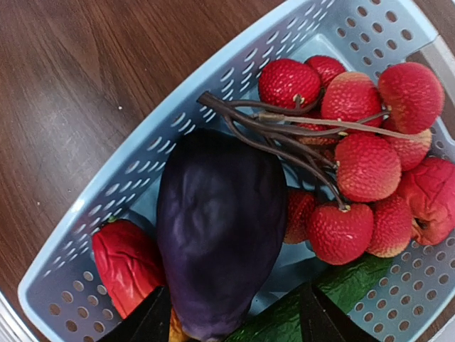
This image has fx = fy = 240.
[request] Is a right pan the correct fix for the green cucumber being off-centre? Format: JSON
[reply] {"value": "yes"}
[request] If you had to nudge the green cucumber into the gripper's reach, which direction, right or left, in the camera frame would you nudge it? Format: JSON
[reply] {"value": "left"}
